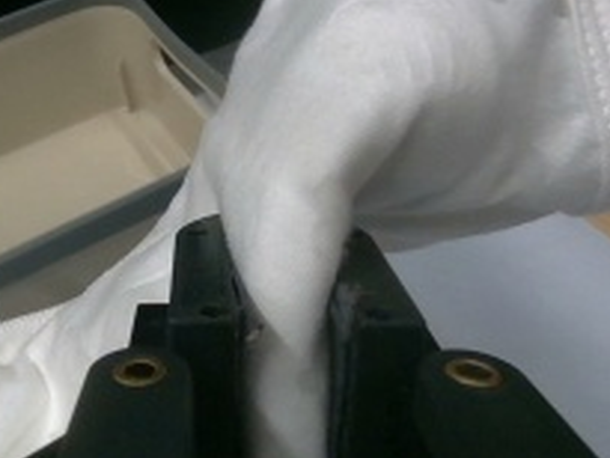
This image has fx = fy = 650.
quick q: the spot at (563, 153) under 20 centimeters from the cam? Yes.
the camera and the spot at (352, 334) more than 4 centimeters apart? Yes.
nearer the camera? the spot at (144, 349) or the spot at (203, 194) The spot at (144, 349).
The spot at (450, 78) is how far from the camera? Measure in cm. ~10.0 centimeters.
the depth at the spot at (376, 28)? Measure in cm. ~10.4 centimeters.
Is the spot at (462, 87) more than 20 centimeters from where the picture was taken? No.
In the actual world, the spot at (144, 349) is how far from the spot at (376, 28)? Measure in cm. ~6.2 centimeters.
